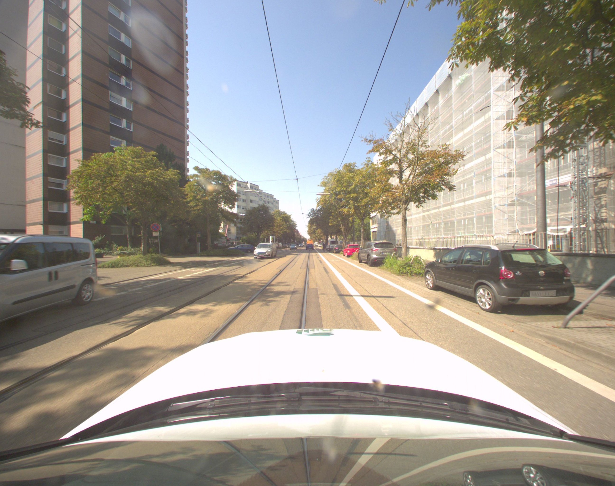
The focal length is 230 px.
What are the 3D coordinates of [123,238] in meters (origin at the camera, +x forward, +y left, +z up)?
(29.77, 24.31, 0.41)

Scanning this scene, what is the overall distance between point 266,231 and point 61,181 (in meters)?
36.0

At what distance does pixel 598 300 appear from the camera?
17.8 ft

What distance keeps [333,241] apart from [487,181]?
2768 centimetres

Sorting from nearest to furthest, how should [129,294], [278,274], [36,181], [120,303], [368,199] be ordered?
[120,303] < [129,294] < [278,274] < [368,199] < [36,181]

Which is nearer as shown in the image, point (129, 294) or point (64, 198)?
point (129, 294)

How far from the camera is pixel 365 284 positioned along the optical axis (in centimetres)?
849

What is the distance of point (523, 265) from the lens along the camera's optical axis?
493cm

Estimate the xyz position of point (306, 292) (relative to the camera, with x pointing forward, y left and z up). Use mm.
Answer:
(6963, 154, -1505)

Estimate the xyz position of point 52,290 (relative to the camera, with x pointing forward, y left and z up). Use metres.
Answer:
(4.88, 5.50, -1.01)

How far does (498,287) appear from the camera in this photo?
496cm

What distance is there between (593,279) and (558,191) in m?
7.63

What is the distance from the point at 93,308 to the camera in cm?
557

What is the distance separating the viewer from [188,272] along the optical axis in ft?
42.5

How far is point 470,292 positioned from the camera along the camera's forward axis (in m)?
5.79

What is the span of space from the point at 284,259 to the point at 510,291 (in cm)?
1836

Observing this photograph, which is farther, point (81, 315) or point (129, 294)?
point (129, 294)

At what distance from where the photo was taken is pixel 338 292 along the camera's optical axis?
693 centimetres

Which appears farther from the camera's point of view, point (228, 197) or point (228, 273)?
point (228, 197)

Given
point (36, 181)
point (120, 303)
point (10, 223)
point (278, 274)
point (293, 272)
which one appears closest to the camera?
point (120, 303)

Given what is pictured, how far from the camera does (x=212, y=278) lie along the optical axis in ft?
33.6

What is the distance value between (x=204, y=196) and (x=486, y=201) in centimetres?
3003

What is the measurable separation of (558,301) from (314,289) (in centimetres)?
576
